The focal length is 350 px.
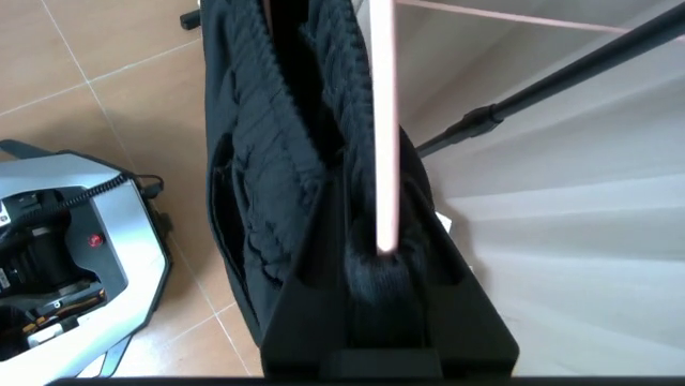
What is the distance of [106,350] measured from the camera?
829mm

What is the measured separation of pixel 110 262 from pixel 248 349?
1.560 ft

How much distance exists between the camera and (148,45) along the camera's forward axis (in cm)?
106.6

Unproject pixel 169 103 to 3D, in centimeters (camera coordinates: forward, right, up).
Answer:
(106.8, -52.5, 28.1)

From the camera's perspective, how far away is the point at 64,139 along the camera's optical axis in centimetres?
99.4

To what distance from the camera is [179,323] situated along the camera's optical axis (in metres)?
1.028

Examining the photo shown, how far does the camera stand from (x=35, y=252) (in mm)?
794

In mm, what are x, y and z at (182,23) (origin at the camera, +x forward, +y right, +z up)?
(1091, -497, 543)

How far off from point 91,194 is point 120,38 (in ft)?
1.759

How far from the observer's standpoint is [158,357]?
39.70 inches

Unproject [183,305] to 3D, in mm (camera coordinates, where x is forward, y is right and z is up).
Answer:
(1036, -467, -332)

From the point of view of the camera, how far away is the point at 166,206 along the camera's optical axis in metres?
1.049

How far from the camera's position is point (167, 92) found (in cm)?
106.9

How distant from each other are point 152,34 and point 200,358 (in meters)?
1.003

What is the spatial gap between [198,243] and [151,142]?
34.1 cm

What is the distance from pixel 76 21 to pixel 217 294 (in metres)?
0.918

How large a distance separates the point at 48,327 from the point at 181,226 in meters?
0.386

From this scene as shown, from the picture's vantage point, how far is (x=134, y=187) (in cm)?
84.3
